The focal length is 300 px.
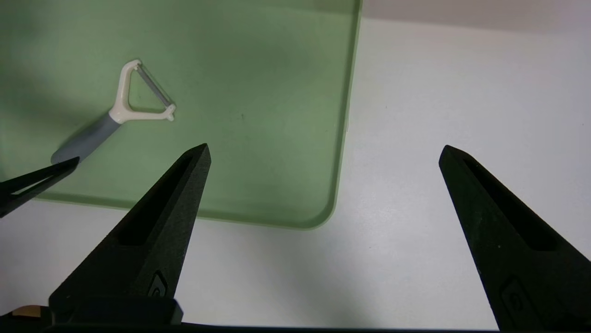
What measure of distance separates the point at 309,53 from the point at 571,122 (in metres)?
0.29

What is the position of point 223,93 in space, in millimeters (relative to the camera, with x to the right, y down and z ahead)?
(-78, -79, 316)

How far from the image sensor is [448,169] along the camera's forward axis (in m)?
0.11

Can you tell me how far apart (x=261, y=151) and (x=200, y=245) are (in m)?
0.13

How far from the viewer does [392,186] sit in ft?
1.08

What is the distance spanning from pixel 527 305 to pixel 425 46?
296 millimetres

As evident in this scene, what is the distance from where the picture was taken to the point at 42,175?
0.714 ft

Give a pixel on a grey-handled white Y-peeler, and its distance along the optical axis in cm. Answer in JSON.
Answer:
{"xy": [92, 136], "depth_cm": 30.9}

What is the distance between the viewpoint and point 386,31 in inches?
12.00

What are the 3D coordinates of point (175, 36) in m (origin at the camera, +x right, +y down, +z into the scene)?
(-0.127, -0.136, 0.307)

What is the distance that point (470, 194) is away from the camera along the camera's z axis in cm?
9.4

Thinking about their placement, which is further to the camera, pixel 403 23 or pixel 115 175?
pixel 115 175

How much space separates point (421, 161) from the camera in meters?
0.33

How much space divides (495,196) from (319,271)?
0.944ft

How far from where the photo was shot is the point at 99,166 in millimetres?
332

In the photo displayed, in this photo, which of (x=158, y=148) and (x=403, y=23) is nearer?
(x=403, y=23)

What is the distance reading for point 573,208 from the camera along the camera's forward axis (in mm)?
330

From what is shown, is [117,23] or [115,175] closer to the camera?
[117,23]
